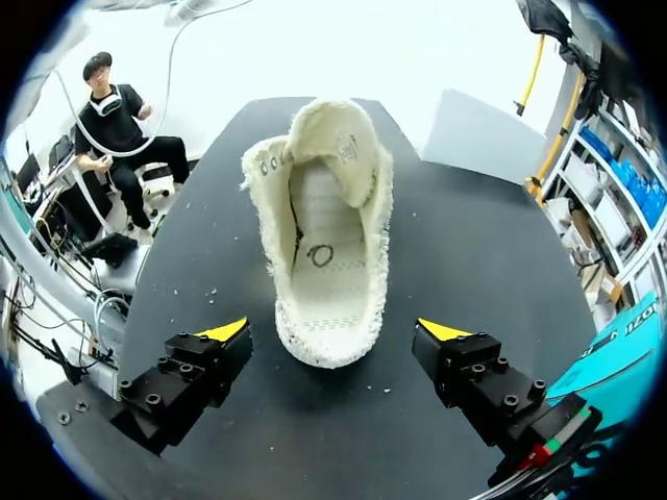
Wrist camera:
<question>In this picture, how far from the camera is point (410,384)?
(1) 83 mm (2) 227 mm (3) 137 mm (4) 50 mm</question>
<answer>(3) 137 mm</answer>
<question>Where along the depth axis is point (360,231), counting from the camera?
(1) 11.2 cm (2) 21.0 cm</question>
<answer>(2) 21.0 cm</answer>
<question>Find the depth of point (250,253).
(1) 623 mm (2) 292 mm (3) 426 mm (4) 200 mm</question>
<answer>(4) 200 mm</answer>
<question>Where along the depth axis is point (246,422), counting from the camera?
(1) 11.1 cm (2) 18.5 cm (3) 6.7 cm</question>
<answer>(1) 11.1 cm</answer>
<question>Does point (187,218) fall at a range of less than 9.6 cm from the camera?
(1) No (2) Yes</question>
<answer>(1) No</answer>
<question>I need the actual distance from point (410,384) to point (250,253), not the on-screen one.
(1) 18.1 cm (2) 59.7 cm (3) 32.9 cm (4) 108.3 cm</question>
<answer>(1) 18.1 cm</answer>
